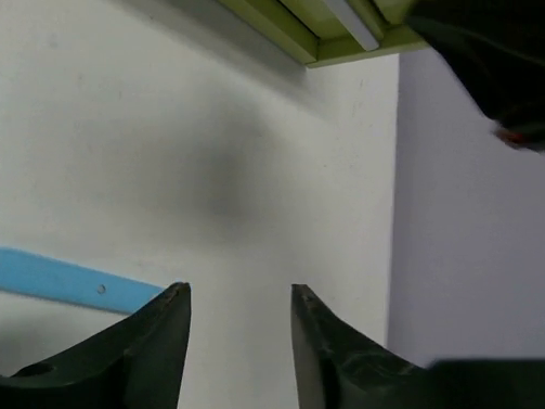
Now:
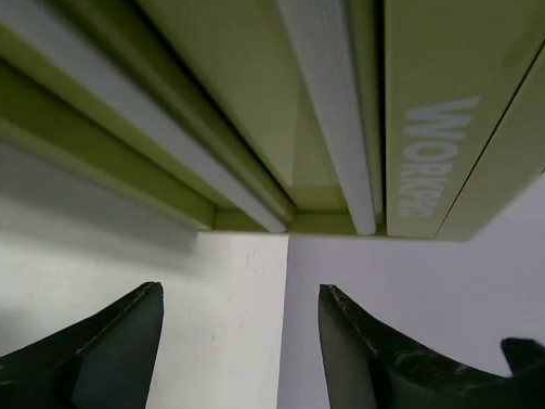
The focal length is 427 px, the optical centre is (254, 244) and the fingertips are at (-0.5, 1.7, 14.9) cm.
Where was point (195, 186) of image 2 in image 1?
[301, 17]
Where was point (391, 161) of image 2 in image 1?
out of view
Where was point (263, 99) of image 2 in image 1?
out of view
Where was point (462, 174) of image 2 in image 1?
out of view
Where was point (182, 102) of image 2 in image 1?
out of view
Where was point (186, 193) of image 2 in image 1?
[295, 24]
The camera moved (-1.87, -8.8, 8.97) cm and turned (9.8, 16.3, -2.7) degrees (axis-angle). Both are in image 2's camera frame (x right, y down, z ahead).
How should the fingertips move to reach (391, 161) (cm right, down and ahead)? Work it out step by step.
Same point in image 1: out of view, so can't triangulate
Depth by eye ≈ 15.3 cm
Right of the camera = (x - centre x) × depth / focal length = (391 - 254) × 15.3 / 427 = 4.9 cm
Down from the camera = (y - centre y) × depth / focal length = (161 - 244) × 15.3 / 427 = -3.0 cm
From the fingertips = (right, down, depth) - fingertips = (4.9, -3.0, 15.3) - (-0.5, 1.7, 14.9) = (5.4, -4.7, 0.4) cm
Is that point where the fingertips would close? no
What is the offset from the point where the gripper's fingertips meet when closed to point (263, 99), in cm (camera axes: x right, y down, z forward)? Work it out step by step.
Same point in image 1: out of view, so can't triangulate
Depth by eye ≈ 14.7 cm
Right of the camera = (x - centre x) × depth / focal length = (263 - 254) × 14.7 / 427 = 0.3 cm
Down from the camera = (y - centre y) × depth / focal length = (99 - 244) × 14.7 / 427 = -5.0 cm
From the fingertips = (right, down, depth) - fingertips = (0.3, -5.0, 14.7) - (-0.5, 1.7, 14.9) = (0.8, -6.7, -0.2) cm
Is that point where the fingertips would close? no
